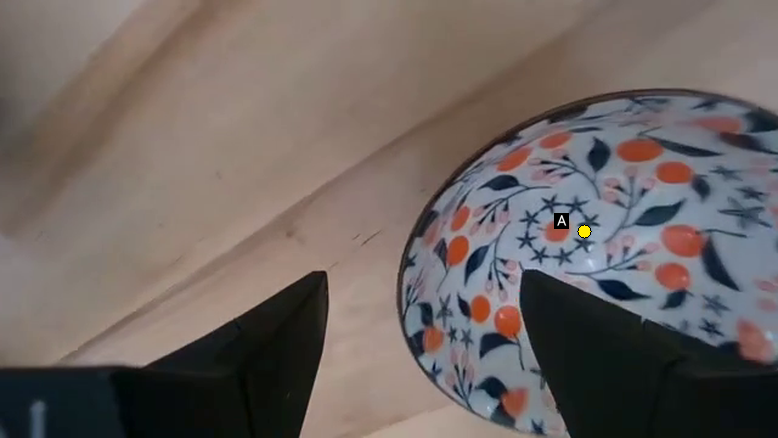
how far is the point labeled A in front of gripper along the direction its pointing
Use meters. 0.049
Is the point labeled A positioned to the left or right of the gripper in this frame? right
